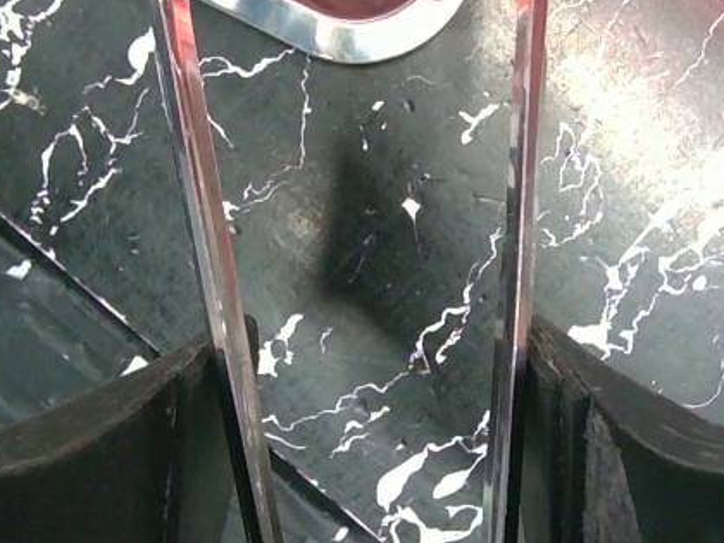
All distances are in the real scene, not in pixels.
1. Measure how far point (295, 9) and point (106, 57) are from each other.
6.5 cm
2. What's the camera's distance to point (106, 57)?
21.9 cm
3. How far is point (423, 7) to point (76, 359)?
16.9 cm
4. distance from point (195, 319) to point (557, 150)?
13.3 cm
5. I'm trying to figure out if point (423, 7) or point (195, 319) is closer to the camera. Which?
point (423, 7)
